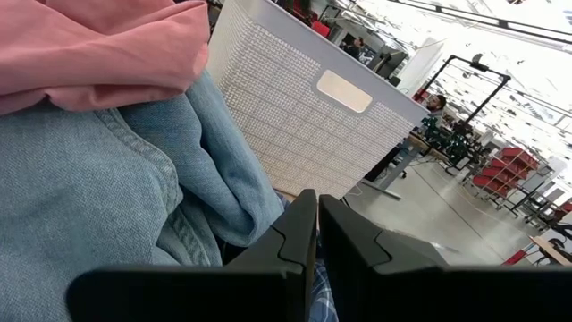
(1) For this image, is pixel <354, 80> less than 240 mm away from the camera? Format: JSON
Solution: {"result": false}
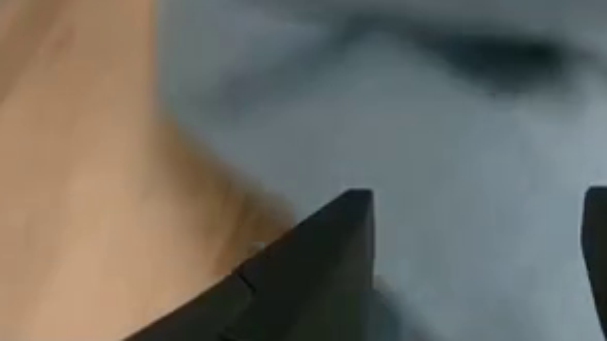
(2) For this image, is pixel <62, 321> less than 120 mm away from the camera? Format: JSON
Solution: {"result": false}
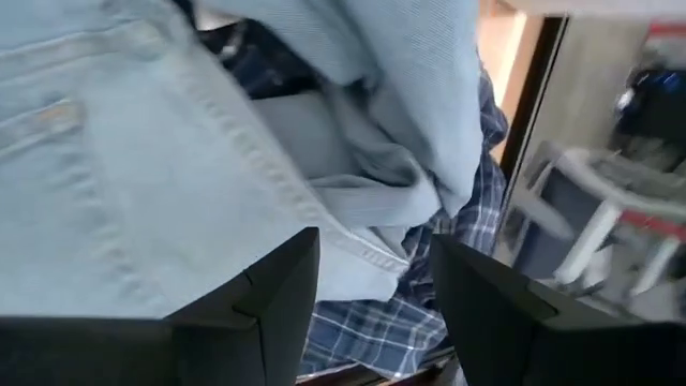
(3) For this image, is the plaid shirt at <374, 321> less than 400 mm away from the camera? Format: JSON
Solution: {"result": true}
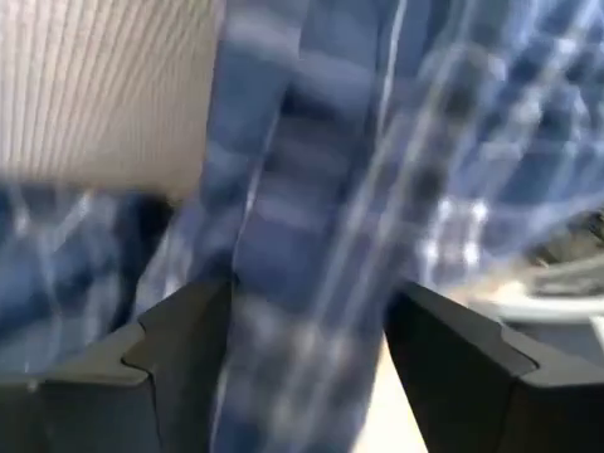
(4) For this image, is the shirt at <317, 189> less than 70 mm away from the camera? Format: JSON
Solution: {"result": false}
